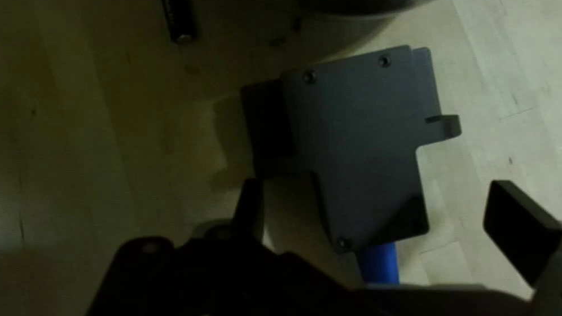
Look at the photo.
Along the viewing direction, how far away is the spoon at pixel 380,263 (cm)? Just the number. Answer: 20.4
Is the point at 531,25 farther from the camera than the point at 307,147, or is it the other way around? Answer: point at 531,25
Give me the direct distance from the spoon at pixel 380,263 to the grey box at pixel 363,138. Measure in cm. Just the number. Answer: 6.5
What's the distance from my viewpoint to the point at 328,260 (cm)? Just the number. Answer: 23.1
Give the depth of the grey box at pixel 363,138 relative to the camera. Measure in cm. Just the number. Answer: 18.5
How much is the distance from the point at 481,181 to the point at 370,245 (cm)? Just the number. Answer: 8.6
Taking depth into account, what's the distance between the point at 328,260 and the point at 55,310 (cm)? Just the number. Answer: 15.0
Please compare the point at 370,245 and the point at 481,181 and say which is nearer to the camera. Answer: point at 370,245
